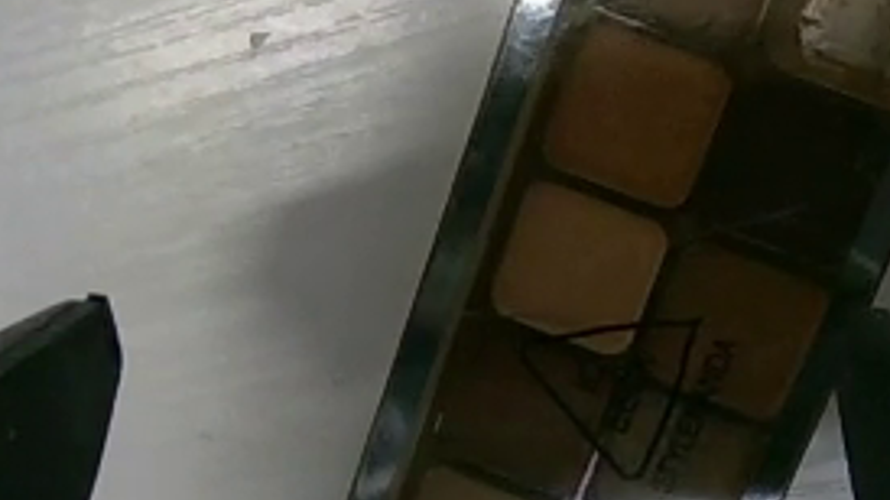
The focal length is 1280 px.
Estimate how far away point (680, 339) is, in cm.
15.9
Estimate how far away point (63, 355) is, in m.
0.135
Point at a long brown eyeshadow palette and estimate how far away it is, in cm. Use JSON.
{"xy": [738, 50], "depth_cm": 15.1}
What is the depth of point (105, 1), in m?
0.169
